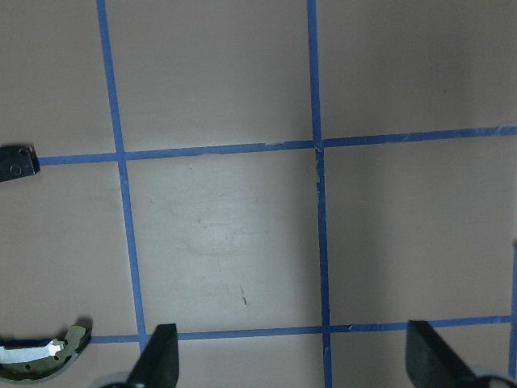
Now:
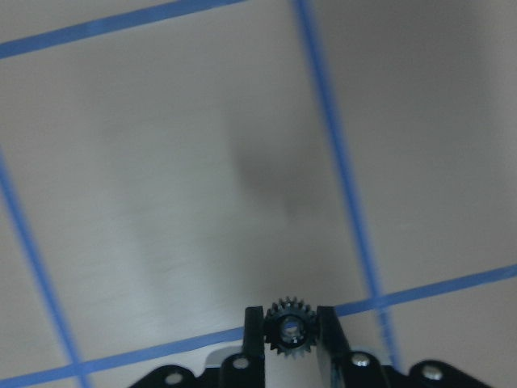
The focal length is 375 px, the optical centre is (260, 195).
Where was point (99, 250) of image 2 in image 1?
[88, 100]
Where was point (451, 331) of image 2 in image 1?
[299, 189]
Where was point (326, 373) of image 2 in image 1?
on the gripper
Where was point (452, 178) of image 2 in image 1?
[307, 86]
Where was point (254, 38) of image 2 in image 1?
out of view
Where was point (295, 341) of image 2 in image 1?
on the gripper
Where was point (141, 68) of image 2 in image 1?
out of view
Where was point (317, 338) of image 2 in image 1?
on the gripper
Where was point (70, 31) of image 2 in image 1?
out of view
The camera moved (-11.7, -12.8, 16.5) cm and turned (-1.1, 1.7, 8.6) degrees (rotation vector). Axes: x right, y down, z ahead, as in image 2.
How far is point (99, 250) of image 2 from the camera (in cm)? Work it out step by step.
In image 1: (88, 100)
Lens distortion: small
Without the rotation = (88, 100) rotated by (1.1, -1.7, -8.6) degrees = (60, 119)
Parallax in y = 119 - 250 = -131 px
Pixels from centre = 119 - 195 = -76 px
Depth = (focal length · move down - pixels from centre · move ahead) / parallax = (375 · (-12.8) - (-76) · 16.5) / (-131) = (-4800 - (-1254)) / (-131) = -3546 / (-131) = 27.1 cm
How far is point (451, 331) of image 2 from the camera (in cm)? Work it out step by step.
In image 1: (299, 189)
Lens distortion: small
Without the rotation = (299, 189) rotated by (1.1, -1.7, -8.6) degrees = (286, 177)
Parallax in x = 286 - 451 = -165 px
Pixels from centre = 286 - 260 = 26 px
Depth = (focal length · move right - pixels from centre · move ahead) / parallax = (375 · (-11.7) - 26 · 16.5) / (-165) = (-4387.5 - 429) / (-165) = -4816.5 / (-165) = 29.2 cm
